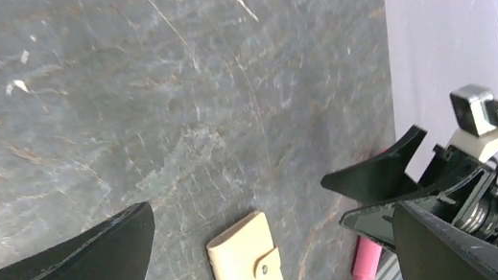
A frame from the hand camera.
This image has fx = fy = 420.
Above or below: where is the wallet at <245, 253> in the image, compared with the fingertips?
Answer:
In the image, the wallet at <245, 253> is below the fingertips.
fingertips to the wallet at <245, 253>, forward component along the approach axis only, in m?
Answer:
The wallet at <245, 253> is 0.102 metres ahead.
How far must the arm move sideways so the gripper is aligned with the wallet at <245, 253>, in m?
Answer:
Something like 0.029 metres to the left.
